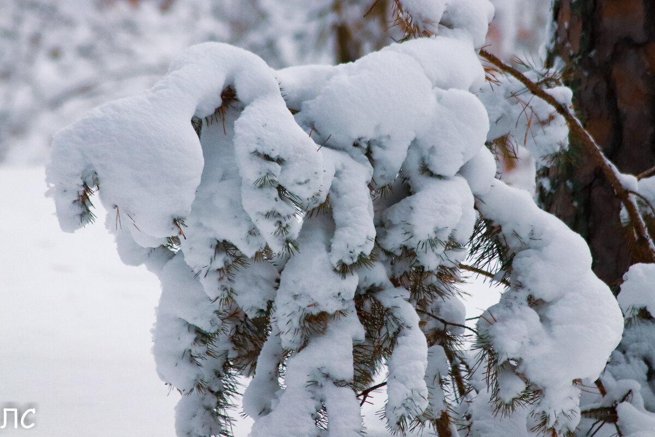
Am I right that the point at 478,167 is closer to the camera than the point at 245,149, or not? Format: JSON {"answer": false}
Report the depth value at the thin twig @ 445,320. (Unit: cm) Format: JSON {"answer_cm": 132}
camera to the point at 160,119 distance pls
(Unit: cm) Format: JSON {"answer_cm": 106}
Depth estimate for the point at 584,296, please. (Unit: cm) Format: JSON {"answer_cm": 122}
